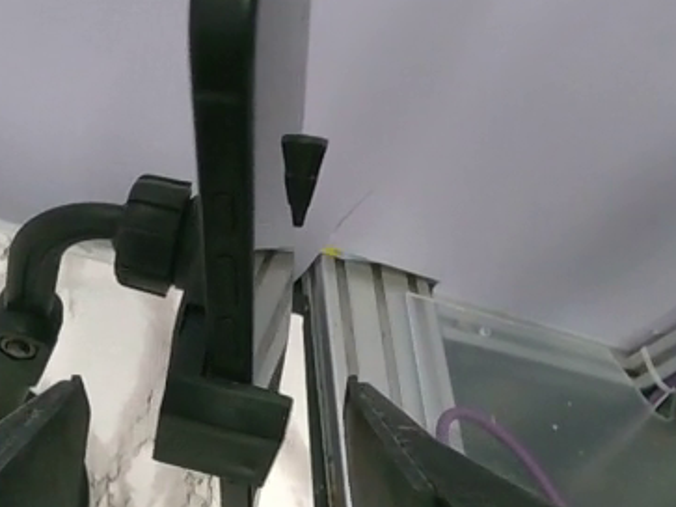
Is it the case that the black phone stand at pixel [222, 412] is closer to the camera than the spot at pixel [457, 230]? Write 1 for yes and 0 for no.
1
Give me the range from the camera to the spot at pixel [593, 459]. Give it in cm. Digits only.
51.7
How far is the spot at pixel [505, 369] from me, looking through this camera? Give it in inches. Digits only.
20.6
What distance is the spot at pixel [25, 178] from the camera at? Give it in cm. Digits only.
40.0
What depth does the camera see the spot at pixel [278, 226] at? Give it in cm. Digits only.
13.5
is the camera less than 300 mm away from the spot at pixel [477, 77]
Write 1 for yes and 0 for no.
0
